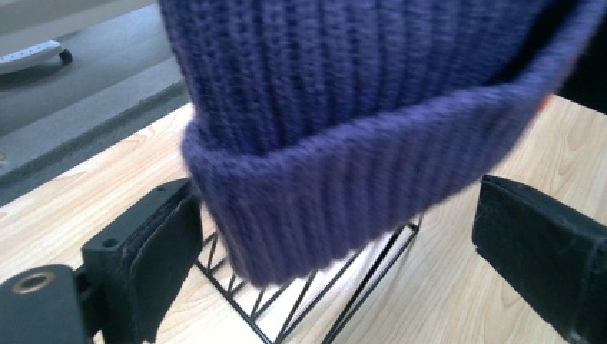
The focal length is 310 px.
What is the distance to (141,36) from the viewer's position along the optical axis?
5.442ft

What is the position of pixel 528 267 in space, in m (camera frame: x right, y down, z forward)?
(0.053, 0.023, 0.073)

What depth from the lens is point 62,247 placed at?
0.32 meters

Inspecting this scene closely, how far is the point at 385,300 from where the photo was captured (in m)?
0.30

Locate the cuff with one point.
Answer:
[358, 194]

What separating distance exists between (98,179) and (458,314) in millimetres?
420

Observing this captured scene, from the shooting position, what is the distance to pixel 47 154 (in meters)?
1.15

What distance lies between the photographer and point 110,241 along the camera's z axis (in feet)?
0.20

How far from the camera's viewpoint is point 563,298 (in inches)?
2.57

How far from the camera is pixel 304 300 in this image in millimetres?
295

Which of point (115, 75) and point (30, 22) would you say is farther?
point (115, 75)

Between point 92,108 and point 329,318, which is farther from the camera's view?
point 92,108

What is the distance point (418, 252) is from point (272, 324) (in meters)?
0.17

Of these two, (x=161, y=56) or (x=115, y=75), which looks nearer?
(x=115, y=75)

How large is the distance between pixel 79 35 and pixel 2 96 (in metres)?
0.53

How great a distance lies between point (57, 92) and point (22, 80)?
8.04 inches

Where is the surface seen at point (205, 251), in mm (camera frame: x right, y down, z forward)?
(-101, 81, 319)

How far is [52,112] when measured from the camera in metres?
1.27
